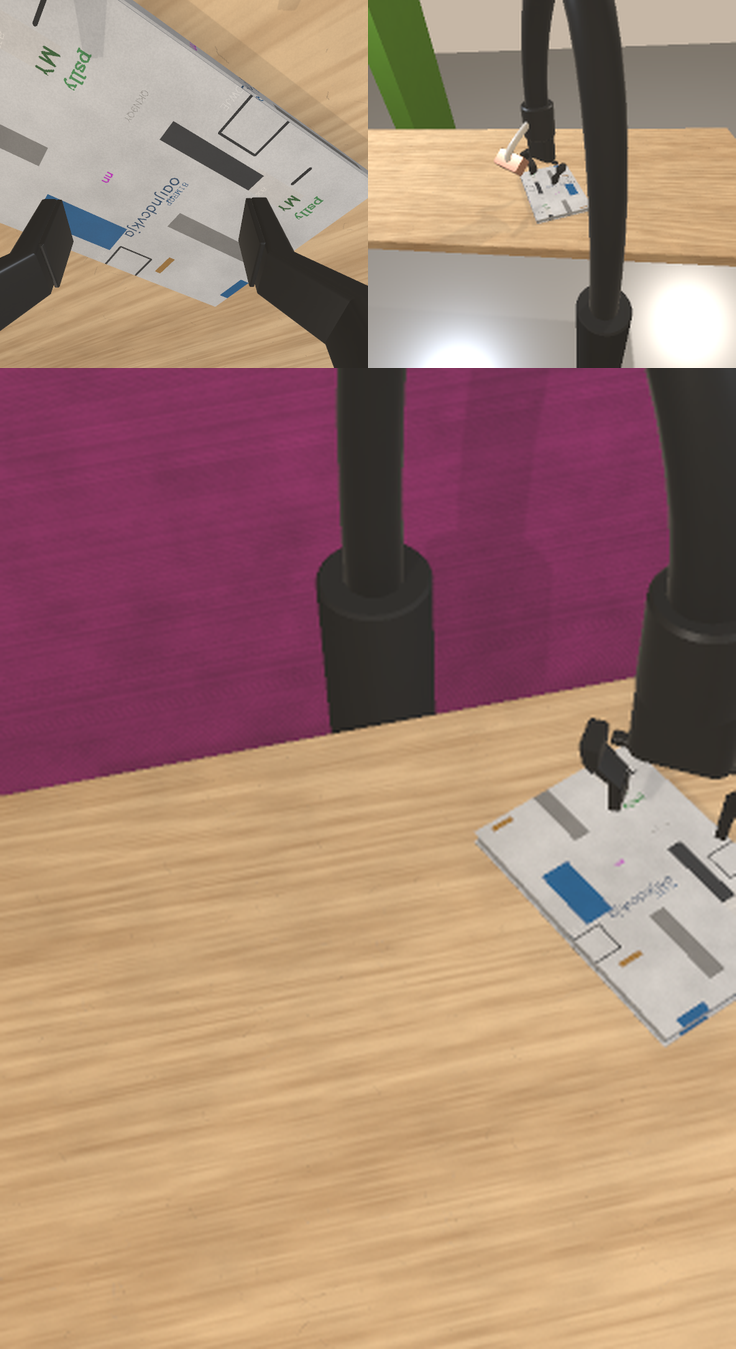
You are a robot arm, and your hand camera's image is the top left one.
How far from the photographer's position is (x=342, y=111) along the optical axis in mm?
151

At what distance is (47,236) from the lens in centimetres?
9.0

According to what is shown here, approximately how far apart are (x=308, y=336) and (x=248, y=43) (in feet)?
0.85

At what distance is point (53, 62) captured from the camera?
119 millimetres

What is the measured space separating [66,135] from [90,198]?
0.124ft

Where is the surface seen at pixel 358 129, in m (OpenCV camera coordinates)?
(0.083, -0.026, 0.157)

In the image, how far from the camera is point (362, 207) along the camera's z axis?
190 millimetres

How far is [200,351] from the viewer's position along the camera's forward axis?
11.73 inches

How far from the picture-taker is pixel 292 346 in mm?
296

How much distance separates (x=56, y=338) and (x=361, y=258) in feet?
0.84

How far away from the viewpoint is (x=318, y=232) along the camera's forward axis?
0.18 meters

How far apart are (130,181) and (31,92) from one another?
0.06m

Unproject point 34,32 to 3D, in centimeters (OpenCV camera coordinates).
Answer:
(-5.5, -5.6, 11.2)

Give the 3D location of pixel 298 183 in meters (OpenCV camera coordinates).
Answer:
(0.057, 0.000, 0.162)

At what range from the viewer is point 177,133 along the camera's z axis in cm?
14.1

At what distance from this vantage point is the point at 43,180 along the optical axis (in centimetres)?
15.4

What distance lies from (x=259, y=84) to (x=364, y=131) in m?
0.06
